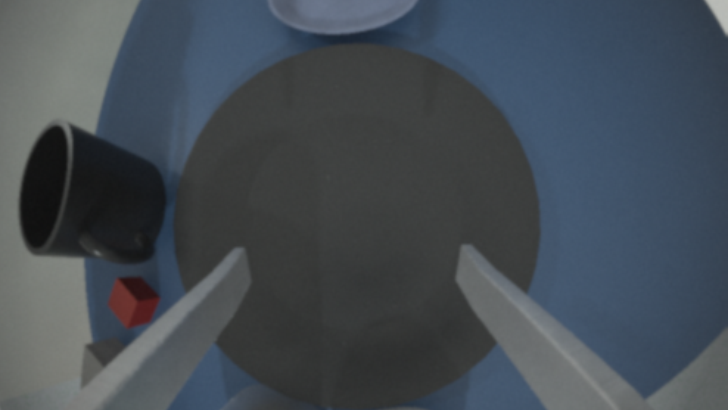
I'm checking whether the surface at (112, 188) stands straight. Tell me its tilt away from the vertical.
0 degrees
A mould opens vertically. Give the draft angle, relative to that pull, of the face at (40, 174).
0 degrees
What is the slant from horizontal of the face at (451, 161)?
16 degrees
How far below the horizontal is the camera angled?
81 degrees
